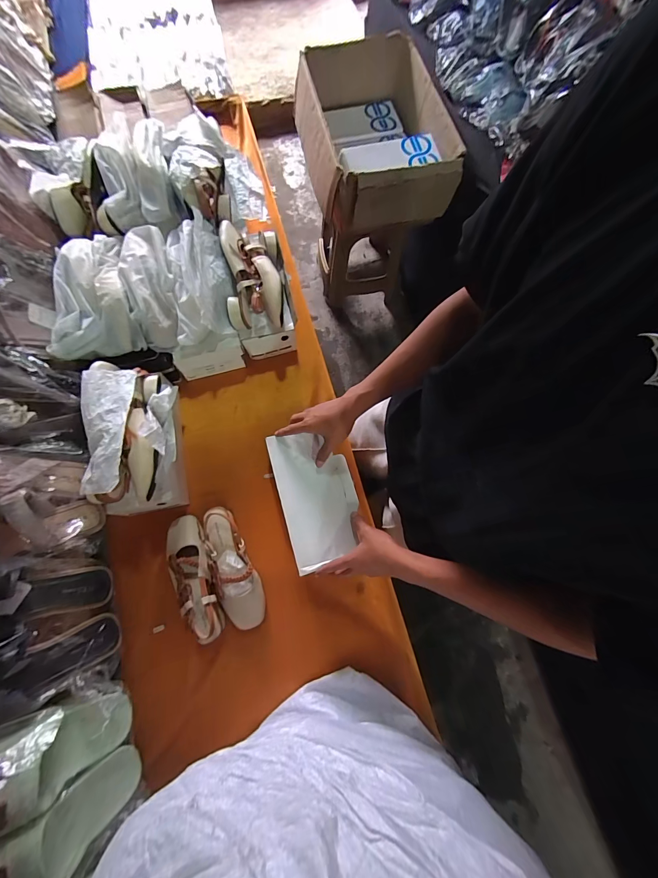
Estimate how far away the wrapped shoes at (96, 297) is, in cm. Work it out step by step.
Edge pixels: (97, 235), (96, 359)
Real span ≈ 24.1 cm
Span in pixels = √((97 - 96)² + (359 - 235)²) = 124 px
Focal length ≈ 330 px
Distance from the camera = focal length · real span / span in pixels = 330 · 24.1 / 124 = 64.1 cm
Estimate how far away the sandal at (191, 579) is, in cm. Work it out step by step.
Edge pixels: (178, 517), (209, 644)
Real span ≈ 24.6 cm
Span in pixels = √((209 - 178)² + (644 - 517)²) = 131 px
Distance from the camera = focal length · real span / span in pixels = 330 · 24.6 / 131 = 62.0 cm
